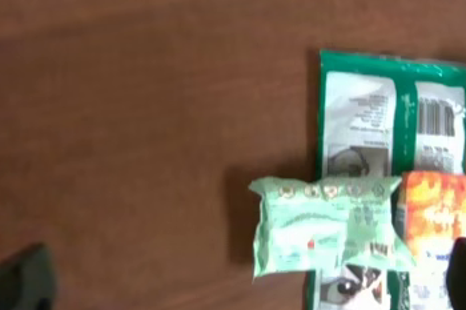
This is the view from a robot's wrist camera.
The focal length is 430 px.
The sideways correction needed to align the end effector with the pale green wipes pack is five centimetres right.
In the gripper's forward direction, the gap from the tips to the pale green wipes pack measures nineteen centimetres.
